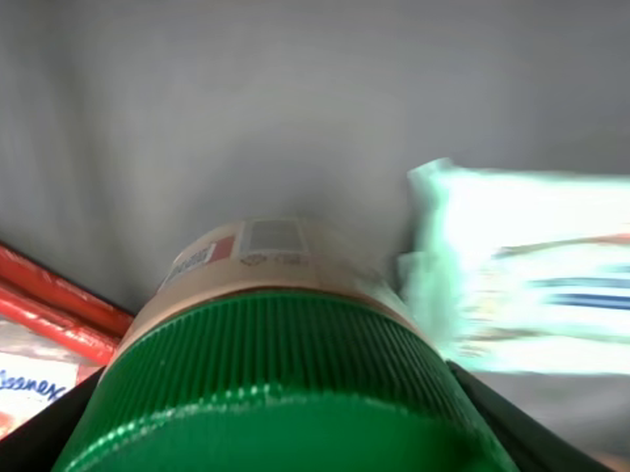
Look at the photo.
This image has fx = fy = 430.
**Question:** Which is farther out, the surface at (591, 397) or the surface at (34, 283)?
**Answer:** the surface at (591, 397)

**Question:** Which is farther out, the surface at (327, 42) or the surface at (596, 446)?
**Answer:** the surface at (596, 446)

**Question:** How far is the surface at (34, 283) away from the surface at (46, 151)? In centimetres, please. No need to be exact.
**Answer:** 5 cm

**Question:** Can you tell how far the surface at (70, 287) is from the camera? In centimetres, please. No need to be exact.
**Answer:** 16 cm

**Question:** What's the distance to the surface at (423, 161) from the camera position? In centimetres, please. No need to be exact.
**Answer:** 17 cm

